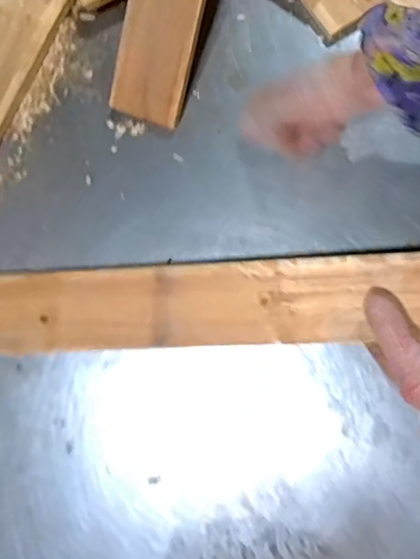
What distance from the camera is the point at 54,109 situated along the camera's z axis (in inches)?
24.17

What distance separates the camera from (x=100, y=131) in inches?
23.69

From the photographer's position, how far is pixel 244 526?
22.08 inches

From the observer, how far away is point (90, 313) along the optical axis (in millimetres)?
564

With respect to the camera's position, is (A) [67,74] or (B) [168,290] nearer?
(B) [168,290]

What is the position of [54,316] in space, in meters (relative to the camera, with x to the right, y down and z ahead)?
(-0.150, 0.030, 0.574)

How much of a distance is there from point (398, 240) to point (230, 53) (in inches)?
11.25

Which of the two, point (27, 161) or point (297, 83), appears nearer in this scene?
point (297, 83)

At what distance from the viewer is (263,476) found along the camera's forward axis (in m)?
0.561

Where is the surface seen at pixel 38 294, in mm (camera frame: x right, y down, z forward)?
(-169, 8, 585)

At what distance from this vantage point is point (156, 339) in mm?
543

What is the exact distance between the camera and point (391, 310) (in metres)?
0.460

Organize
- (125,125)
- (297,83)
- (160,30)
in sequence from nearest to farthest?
(297,83)
(160,30)
(125,125)

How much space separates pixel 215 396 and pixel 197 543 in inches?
4.97

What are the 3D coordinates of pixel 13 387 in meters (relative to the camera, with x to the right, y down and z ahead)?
(-0.193, 0.099, 0.608)

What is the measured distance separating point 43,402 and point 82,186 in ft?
0.724

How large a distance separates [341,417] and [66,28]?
0.528m

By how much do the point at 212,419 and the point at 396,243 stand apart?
0.844ft

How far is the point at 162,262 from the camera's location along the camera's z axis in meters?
0.579

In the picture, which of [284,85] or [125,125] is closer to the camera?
[284,85]

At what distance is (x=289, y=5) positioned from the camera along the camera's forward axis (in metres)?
0.566

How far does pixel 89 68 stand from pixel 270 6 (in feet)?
0.734

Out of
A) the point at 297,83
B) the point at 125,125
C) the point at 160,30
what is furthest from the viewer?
the point at 125,125
